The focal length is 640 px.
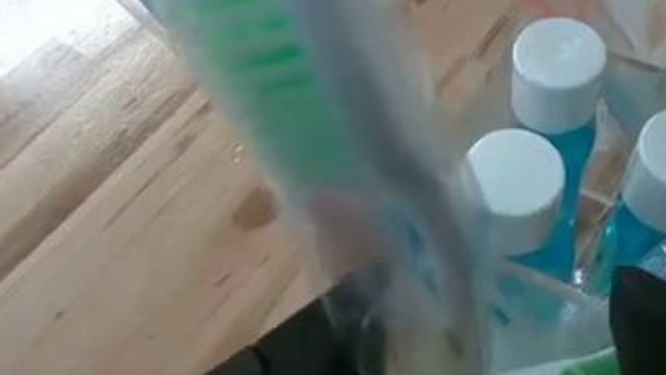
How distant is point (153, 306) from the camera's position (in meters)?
0.25

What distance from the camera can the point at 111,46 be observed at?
32.3 centimetres

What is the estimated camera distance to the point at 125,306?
0.25 metres

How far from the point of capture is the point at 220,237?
10.15 inches

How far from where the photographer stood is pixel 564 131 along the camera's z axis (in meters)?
0.15

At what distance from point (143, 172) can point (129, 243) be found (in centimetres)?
3.2

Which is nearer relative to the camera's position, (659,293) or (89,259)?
(659,293)

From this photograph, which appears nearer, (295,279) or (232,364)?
(232,364)

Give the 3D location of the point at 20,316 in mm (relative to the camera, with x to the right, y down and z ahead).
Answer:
(-115, 48, 260)

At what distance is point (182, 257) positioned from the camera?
25.7 cm

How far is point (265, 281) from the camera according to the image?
24.4 cm

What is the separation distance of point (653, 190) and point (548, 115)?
1.28 inches

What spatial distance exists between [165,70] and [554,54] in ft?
0.67

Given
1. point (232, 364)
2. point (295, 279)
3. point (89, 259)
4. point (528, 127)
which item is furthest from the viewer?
point (89, 259)

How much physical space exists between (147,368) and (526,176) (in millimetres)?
161

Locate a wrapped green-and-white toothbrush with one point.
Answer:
[327,158]

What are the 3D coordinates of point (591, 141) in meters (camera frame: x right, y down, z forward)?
(0.068, -0.012, 0.159)

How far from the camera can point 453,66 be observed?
0.903 ft
